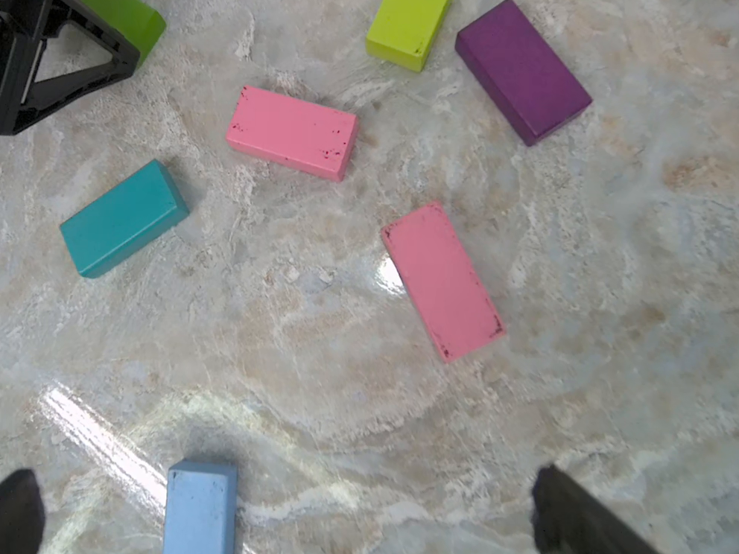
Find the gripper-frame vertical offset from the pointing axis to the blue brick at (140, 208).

It's 2.4cm down.

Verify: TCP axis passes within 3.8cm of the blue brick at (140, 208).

No.

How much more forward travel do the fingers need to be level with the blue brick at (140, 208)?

Estimated 16.2cm.

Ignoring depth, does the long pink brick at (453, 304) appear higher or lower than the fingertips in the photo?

The long pink brick at (453, 304) is higher in the photo.

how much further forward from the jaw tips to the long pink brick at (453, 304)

The long pink brick at (453, 304) is 11.2cm ahead.

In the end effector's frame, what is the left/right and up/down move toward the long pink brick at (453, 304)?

Go 6.6cm to the right and 4.1cm down.

